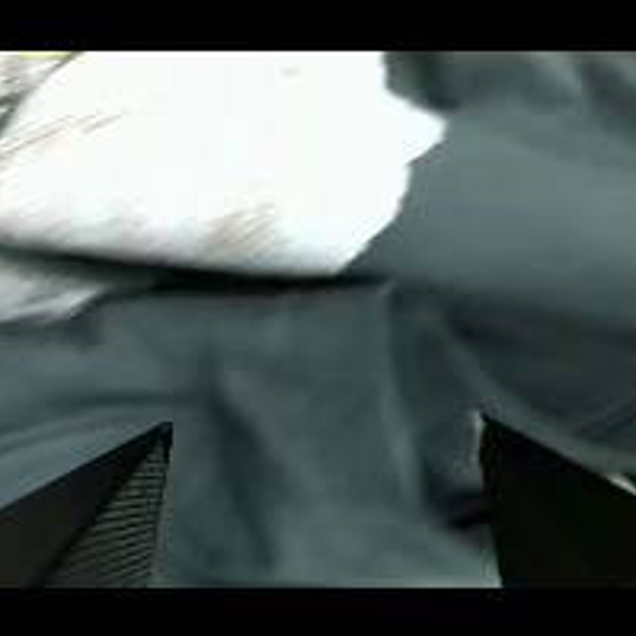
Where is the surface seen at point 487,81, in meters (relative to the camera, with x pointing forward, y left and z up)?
(0.286, -0.062, 0.087)

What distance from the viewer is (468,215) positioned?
0.293 m

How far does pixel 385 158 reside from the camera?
10.81 inches

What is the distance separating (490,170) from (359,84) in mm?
62

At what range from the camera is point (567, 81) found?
295 mm

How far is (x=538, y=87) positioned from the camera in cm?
29.1

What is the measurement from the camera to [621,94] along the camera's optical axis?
12.03 inches

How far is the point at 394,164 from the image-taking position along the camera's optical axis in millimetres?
277

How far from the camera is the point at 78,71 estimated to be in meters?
0.236

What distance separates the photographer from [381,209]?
0.277 m

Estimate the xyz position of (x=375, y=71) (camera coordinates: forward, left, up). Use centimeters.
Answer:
(26.8, -2.0, 8.6)

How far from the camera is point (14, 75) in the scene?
0.233m

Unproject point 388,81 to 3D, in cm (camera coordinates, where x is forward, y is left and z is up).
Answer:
(26.8, -2.4, 8.2)
